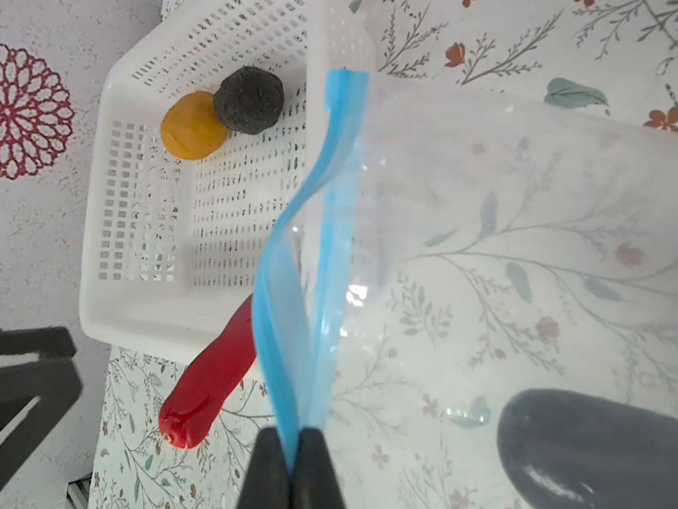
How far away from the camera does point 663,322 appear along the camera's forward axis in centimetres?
23.7

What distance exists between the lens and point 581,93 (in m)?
0.263

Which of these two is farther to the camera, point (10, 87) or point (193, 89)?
point (10, 87)

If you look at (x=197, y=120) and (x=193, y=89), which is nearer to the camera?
(x=197, y=120)

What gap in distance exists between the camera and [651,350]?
0.787ft

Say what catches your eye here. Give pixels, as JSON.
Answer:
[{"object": "clear plastic bag", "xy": [611, 228]}]

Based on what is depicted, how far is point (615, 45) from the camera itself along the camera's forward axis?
25.2 centimetres

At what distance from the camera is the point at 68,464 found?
2.347ft

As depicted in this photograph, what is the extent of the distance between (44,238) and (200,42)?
16.31 inches

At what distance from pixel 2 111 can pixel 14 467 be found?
1.879ft

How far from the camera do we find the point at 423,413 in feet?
0.995

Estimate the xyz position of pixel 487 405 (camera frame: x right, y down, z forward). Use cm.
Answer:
(8.0, 7.5, 28.6)

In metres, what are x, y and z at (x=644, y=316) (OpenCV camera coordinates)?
(0.140, 0.024, 0.241)

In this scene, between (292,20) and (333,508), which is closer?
(333,508)

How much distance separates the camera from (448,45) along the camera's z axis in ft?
1.044

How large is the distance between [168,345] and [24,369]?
15.2 cm

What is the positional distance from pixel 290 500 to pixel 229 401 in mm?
401

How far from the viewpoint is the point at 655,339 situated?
0.784 ft
